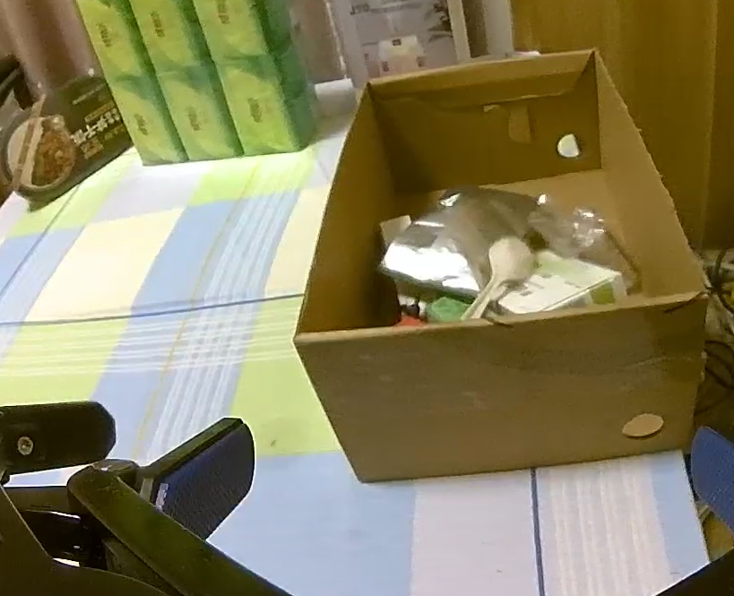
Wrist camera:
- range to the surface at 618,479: 37.5 centimeters
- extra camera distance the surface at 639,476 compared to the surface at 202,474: 26.5 centimeters
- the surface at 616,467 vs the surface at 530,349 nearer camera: the surface at 530,349
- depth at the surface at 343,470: 43.7 centimeters
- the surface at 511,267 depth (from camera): 45.4 centimeters
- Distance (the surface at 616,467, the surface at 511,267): 15.4 centimeters
